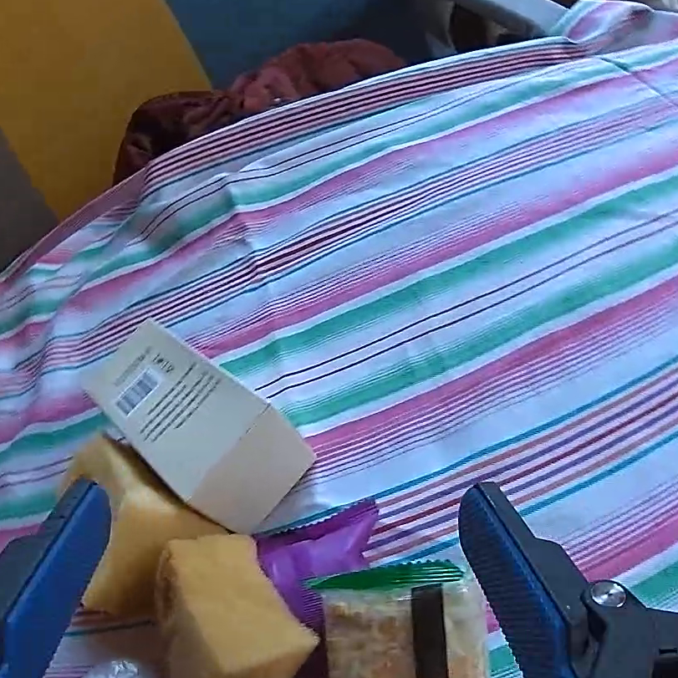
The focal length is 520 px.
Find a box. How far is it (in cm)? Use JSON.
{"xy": [204, 432], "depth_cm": 19.8}
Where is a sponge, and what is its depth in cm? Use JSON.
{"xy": [237, 648], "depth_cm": 13.1}
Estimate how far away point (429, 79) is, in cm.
37.8
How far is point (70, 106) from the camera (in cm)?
77.1
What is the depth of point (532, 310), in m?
0.227
